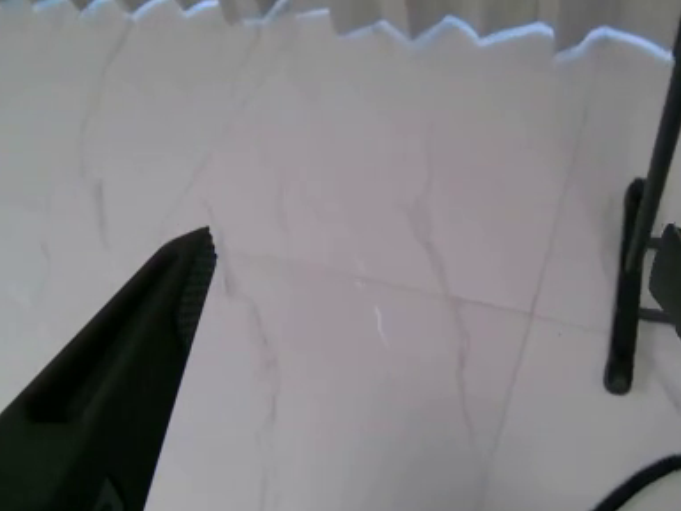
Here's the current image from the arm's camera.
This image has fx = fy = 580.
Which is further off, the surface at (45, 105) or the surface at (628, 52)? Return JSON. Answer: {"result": "surface at (45, 105)"}
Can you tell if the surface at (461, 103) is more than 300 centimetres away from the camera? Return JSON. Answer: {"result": false}
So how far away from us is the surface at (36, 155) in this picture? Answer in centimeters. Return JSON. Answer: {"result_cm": 148}
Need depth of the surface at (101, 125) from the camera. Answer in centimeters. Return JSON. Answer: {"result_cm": 149}
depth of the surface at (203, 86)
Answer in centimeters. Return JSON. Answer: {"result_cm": 148}
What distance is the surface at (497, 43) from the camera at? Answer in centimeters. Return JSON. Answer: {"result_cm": 132}
